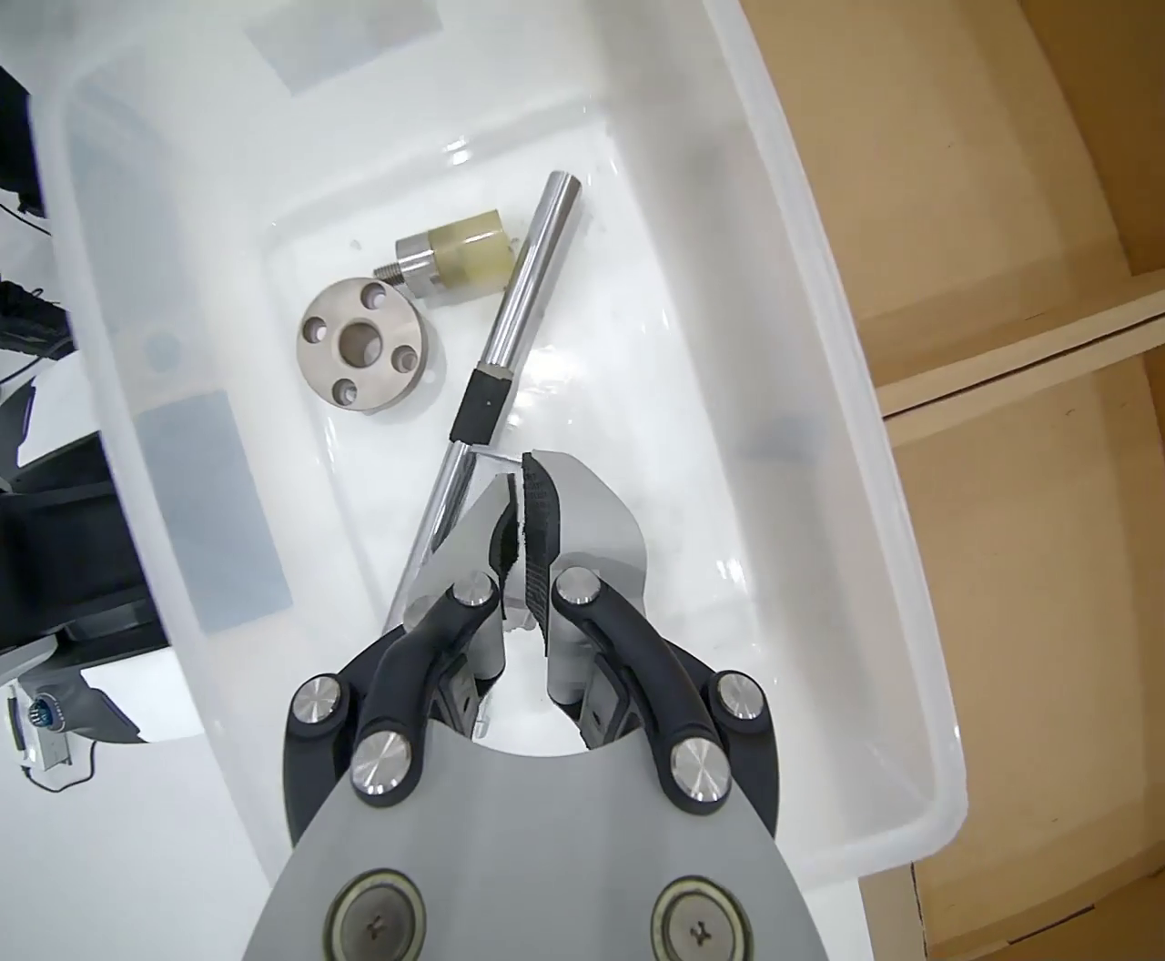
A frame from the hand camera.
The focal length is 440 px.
Prompt: the yellowish sleeve, width
I need it in cm.
Response: 3.1

